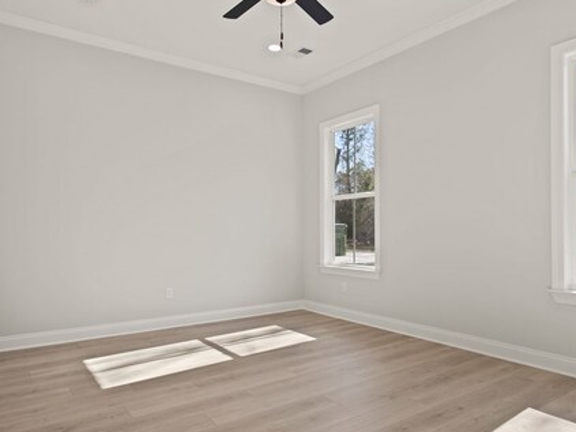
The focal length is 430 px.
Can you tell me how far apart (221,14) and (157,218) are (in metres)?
2.18

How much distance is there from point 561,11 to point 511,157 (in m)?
1.11

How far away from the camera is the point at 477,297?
375cm

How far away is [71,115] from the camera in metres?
4.42

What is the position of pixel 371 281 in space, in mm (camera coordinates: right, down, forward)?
(954, 752, 4884)

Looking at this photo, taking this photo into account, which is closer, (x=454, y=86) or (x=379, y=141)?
(x=454, y=86)

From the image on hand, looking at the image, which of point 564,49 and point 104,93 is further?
point 104,93

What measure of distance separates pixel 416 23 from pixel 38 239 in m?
4.11

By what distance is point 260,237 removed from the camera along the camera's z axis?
5.60 meters

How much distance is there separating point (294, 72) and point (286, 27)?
1.20 meters

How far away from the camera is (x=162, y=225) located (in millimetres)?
4874

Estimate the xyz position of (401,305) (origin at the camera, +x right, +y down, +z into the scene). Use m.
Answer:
(1.20, 0.95, 4.49)

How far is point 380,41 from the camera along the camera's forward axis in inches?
179

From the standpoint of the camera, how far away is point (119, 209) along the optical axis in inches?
182

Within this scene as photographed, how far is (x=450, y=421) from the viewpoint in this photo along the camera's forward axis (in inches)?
93.3

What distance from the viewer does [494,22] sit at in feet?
12.2

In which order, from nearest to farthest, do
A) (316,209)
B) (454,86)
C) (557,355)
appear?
(557,355), (454,86), (316,209)

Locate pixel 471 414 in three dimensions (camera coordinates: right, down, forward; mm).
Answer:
(1085, 1173, 2451)

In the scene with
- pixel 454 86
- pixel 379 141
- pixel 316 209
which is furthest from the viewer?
pixel 316 209

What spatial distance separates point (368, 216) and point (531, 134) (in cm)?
205

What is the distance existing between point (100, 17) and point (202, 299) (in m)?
3.03

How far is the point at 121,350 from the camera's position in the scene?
12.9 feet

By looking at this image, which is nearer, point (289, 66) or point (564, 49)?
point (564, 49)
